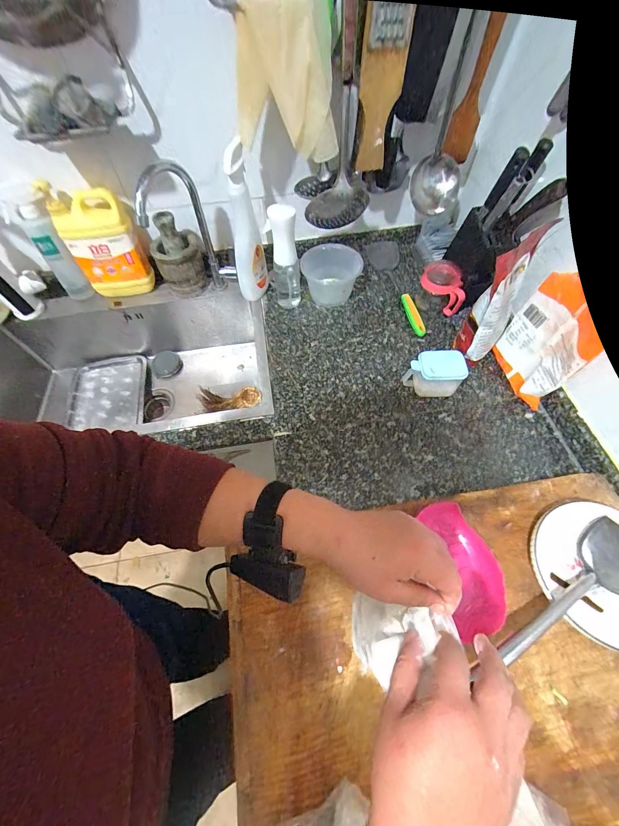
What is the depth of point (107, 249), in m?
0.718
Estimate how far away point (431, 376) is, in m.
0.582
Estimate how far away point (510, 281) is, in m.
0.550
